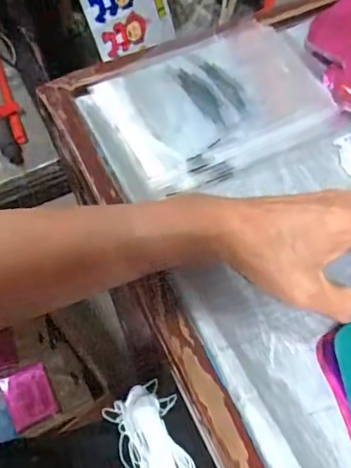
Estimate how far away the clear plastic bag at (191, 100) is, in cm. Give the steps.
Edges: (106, 159), (302, 60)
Physical size ≈ 19.9 cm
Size in the image = √((302 − 106)² + (159 − 60)²) = 220 px
Focal length ≈ 530 px
Distance from the camera = focal length × physical size / size in the image = 530 × 19.9 / 220 = 47.9 cm
